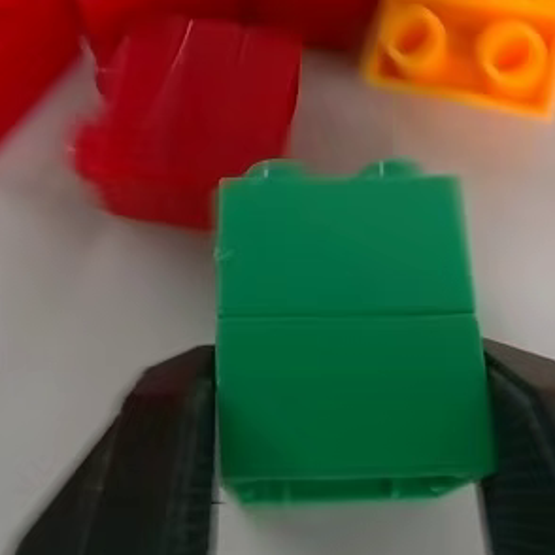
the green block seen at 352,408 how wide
2.2 cm
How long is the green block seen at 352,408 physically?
3.1 cm
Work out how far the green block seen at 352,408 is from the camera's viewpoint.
8.6 cm
